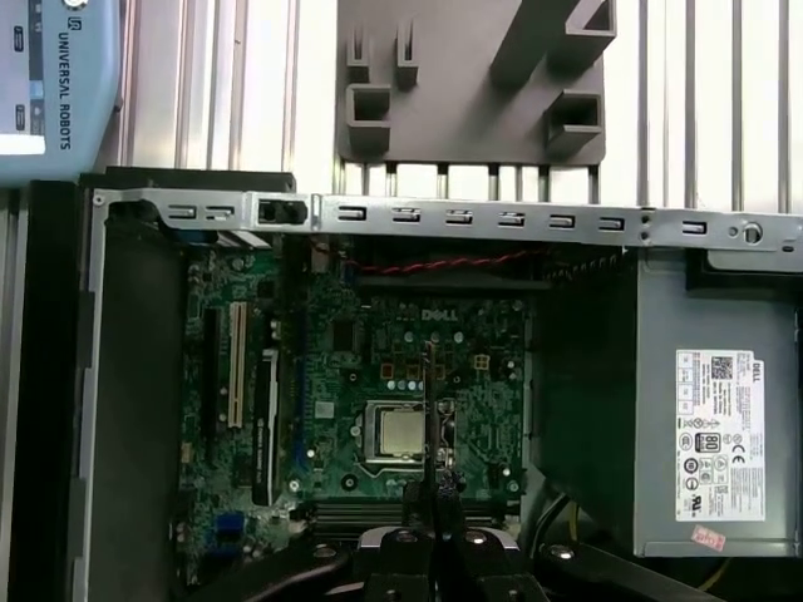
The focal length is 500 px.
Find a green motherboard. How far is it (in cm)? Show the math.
Pixel: (305, 375)
Edges: (183, 414), (522, 432)
Apparent size = sqrt((522 - 183)^2 + (432 - 414)^2) = 339 px
Physical size: about 24.3 cm
Distance = focal length * physical size / apparent size = 500 * 24.3 / 339 = 35.8 cm
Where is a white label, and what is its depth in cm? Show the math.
Pixel: (720, 479)
Edges: (720, 350), (720, 521)
Apparent size = 521 - 350 = 171 px
Physical size: about 7.7 cm
Distance = focal length * physical size / apparent size = 500 * 7.7 / 171 = 22.5 cm
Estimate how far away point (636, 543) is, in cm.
22.1
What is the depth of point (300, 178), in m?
0.374
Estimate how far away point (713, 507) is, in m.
0.223
